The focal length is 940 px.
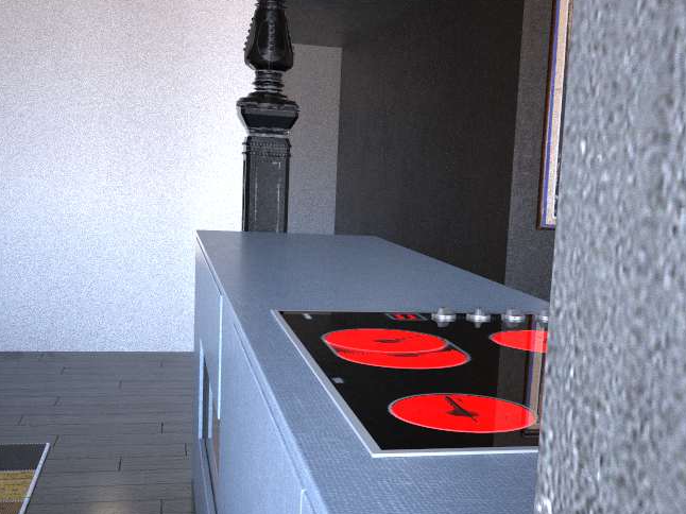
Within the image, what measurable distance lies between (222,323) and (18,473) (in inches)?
67.3

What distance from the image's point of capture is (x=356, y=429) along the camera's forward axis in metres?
0.84

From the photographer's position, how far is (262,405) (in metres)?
1.05

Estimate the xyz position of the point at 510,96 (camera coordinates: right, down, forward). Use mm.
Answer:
(1002, -962, 5652)

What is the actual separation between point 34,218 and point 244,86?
131 centimetres

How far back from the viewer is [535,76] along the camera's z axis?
5538mm

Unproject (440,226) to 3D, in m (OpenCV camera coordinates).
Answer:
(0.73, -0.23, 7.02)

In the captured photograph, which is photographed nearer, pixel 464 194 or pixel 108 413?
pixel 108 413

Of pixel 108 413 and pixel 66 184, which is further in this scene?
pixel 66 184

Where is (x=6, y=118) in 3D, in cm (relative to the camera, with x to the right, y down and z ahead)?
(-171, -70, 505)

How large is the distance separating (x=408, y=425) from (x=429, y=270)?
4.59 feet

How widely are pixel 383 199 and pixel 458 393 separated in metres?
7.90

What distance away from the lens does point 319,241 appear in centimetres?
293

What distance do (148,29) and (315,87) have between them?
614cm

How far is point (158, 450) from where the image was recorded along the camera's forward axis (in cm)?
350

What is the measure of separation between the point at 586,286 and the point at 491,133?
231 inches

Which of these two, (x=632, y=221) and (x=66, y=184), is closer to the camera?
(x=632, y=221)

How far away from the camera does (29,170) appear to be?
509 cm

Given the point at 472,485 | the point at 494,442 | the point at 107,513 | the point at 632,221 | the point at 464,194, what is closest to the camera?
the point at 632,221

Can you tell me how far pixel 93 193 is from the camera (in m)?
5.16

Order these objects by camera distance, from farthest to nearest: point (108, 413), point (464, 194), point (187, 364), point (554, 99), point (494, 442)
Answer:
point (464, 194)
point (554, 99)
point (187, 364)
point (108, 413)
point (494, 442)

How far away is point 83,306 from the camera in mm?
5208

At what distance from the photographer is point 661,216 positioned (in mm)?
194
